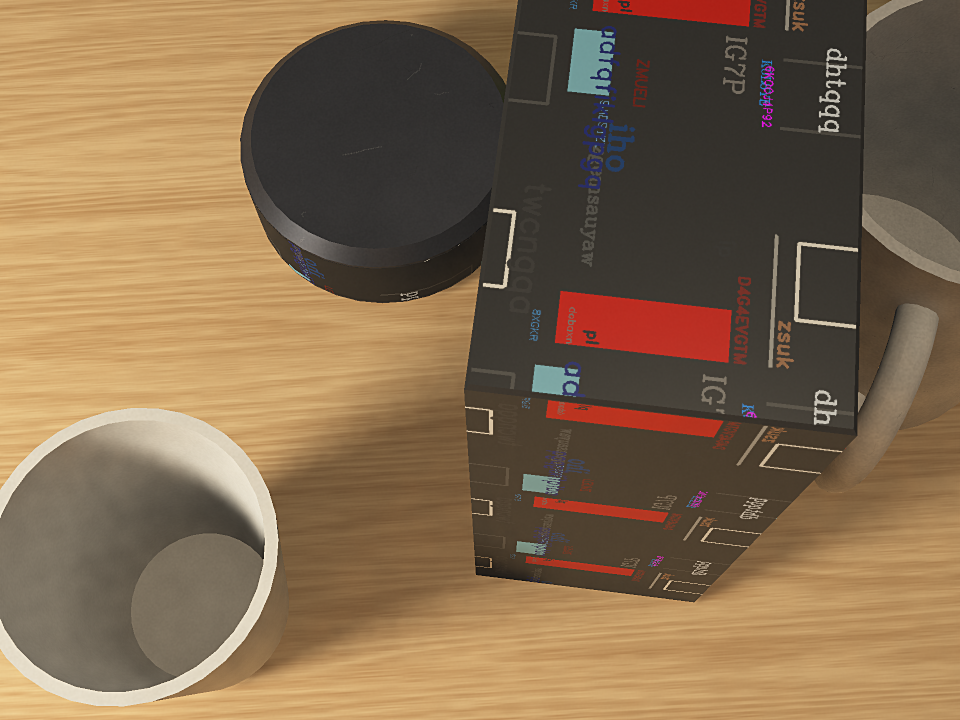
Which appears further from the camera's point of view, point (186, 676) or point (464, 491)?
point (464, 491)

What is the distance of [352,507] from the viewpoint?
1.196ft

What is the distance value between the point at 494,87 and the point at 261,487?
0.505ft

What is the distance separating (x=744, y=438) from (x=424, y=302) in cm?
19.5

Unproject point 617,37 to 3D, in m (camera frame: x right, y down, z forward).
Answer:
(0.025, -0.058, 0.221)

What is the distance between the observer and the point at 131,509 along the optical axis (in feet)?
1.078

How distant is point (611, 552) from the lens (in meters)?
0.303

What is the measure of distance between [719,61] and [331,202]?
0.542 ft

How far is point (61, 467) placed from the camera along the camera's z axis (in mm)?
293

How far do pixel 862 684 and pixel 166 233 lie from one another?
252 millimetres

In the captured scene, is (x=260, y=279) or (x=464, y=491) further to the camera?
(x=260, y=279)

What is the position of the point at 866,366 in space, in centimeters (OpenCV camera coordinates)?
(10.3, 0.2, 32.7)

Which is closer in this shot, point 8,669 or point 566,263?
point 566,263

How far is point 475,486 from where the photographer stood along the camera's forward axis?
25.8 cm

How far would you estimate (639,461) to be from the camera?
0.740ft

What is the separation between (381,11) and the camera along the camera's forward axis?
1.393ft

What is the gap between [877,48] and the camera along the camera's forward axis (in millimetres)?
311
